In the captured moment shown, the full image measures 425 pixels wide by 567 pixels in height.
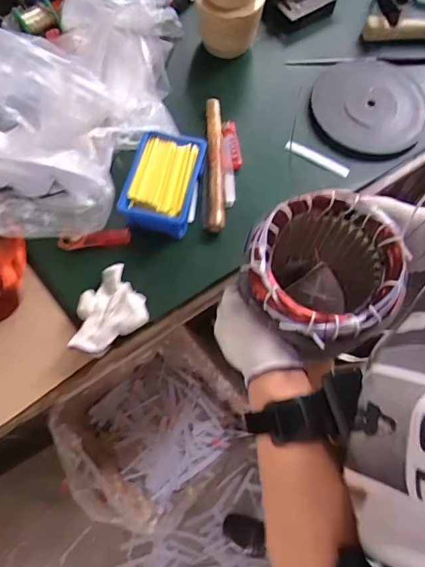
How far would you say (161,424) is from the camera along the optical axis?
1175 mm

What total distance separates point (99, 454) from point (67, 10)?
3.061 ft

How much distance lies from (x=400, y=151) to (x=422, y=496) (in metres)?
0.659

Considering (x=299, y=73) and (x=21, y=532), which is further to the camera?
(x=21, y=532)

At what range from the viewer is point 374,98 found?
809mm

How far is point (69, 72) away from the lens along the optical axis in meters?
0.586

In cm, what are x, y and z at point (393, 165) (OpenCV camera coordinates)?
(30.3, -19.8, 76.1)

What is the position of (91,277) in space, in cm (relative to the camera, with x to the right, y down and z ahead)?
(-19.8, -0.9, 72.9)

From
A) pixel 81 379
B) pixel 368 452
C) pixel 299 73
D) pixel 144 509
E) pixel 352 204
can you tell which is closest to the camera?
pixel 368 452

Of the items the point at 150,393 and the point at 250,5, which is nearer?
the point at 250,5

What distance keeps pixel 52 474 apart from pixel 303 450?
1.233 metres

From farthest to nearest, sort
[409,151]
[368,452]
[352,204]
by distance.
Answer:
[409,151] → [352,204] → [368,452]

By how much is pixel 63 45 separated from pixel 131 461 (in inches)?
37.38

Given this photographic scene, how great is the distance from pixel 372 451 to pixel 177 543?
114.9cm

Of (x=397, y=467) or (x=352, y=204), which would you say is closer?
(x=397, y=467)

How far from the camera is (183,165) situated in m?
0.659

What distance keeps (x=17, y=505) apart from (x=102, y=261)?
95.8 cm

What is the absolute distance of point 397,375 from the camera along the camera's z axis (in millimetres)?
295

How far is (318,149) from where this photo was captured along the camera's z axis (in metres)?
0.776

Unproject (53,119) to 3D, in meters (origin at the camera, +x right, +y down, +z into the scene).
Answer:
(-0.236, -0.241, 0.668)

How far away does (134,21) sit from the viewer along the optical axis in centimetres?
77.5

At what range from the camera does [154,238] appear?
69.1cm

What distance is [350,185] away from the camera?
0.732 meters
